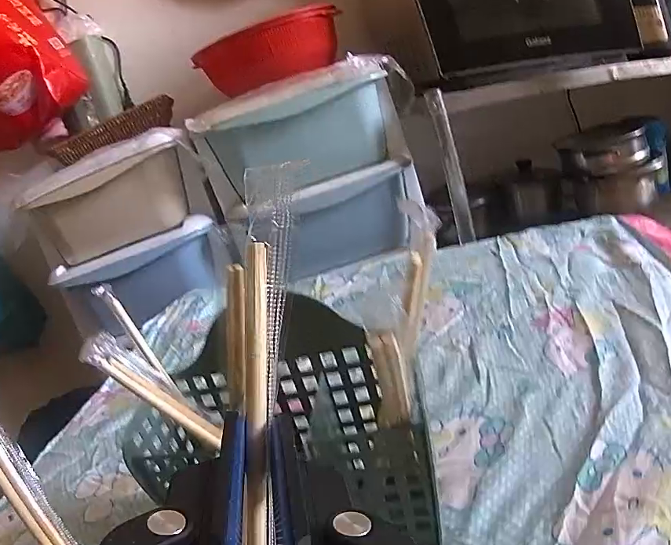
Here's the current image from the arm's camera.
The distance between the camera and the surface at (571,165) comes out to 94 cm.
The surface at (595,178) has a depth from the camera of 89 cm.
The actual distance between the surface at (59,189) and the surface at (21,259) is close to 47 cm.
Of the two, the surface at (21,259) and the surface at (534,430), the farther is the surface at (21,259).
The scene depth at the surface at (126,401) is 54 cm.
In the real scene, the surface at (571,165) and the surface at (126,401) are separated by 95 cm, point to point.
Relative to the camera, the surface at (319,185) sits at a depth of 80 cm.
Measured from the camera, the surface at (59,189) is 73 cm away.
